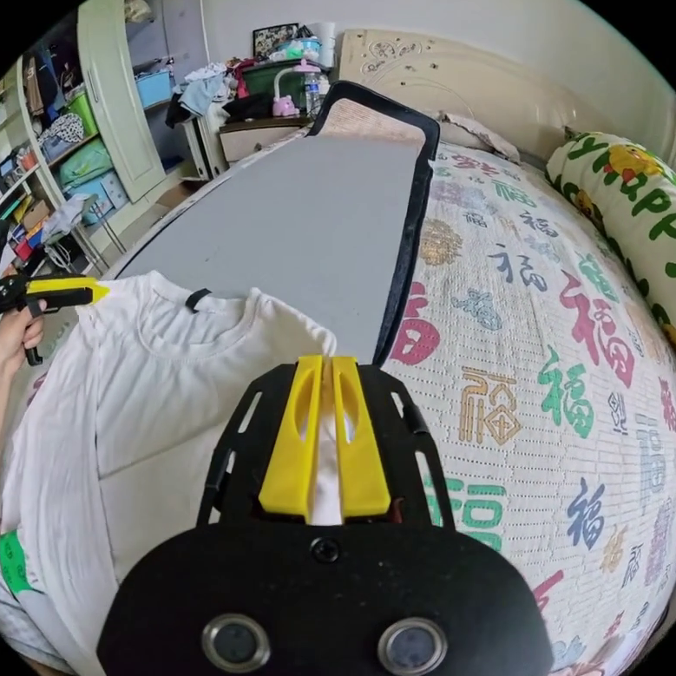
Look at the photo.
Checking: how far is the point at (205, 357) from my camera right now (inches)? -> 9.2
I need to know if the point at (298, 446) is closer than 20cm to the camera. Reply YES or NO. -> YES
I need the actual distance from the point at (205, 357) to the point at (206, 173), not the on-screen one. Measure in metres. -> 1.865
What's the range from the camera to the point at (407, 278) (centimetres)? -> 31.6
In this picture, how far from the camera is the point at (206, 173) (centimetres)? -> 140.2
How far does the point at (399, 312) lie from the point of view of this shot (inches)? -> 11.1
